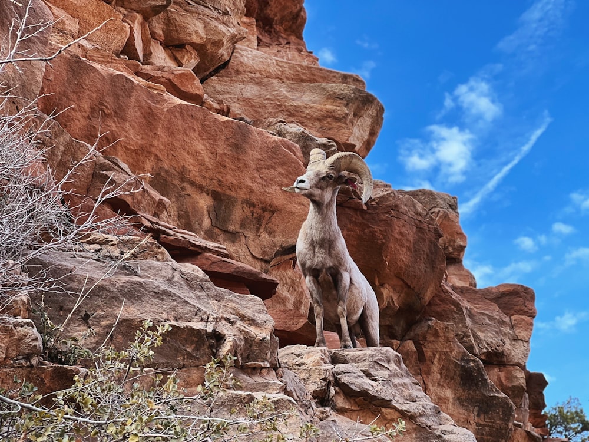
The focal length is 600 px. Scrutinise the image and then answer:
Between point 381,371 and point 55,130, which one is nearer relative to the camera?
point 381,371

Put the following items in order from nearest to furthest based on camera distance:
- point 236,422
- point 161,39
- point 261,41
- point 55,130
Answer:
1. point 236,422
2. point 55,130
3. point 161,39
4. point 261,41

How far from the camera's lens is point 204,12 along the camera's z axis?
50.3ft

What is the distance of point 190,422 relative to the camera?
386cm

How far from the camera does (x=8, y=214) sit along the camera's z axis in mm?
3861

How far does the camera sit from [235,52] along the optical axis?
672 inches

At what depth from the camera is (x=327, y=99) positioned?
1670cm

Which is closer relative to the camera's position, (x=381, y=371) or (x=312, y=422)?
(x=312, y=422)

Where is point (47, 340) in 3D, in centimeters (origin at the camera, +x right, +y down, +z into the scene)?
(-166, 80, 404)

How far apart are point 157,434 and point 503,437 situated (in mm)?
11184

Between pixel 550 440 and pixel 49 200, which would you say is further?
pixel 550 440

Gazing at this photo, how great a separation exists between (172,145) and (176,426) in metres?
7.65

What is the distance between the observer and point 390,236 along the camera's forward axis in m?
13.3

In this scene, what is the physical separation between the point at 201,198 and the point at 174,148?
98cm

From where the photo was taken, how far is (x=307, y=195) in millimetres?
7895

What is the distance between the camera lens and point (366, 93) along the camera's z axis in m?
17.1

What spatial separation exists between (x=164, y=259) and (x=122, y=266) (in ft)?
2.57

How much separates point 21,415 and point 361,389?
3683 millimetres

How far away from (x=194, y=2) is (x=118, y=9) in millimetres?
2749

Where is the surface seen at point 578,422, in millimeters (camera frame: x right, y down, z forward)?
(10787, 7635, 22828)

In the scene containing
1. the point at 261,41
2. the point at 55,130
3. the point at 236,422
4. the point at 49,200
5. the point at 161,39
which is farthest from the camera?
the point at 261,41

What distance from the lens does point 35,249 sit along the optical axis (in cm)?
486

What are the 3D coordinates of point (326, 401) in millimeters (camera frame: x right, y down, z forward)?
(321, 1834, 6129)
